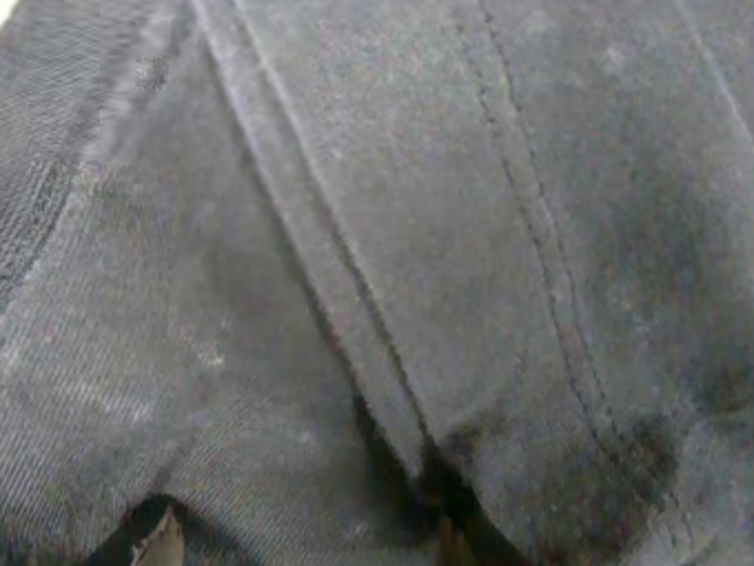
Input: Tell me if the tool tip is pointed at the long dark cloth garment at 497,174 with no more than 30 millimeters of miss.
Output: nope
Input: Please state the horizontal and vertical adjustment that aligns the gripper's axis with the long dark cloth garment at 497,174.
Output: 28 millimeters to the right, 40 millimeters up
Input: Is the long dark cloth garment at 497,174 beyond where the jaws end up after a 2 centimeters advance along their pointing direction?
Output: yep
